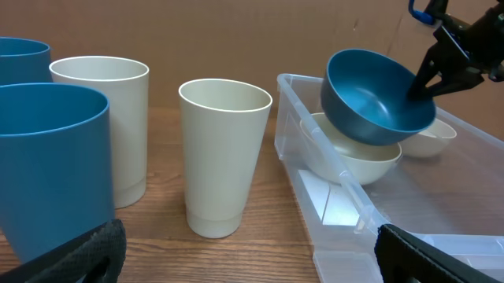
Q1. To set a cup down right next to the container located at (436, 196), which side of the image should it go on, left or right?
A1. right

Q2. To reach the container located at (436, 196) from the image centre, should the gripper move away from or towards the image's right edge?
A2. towards

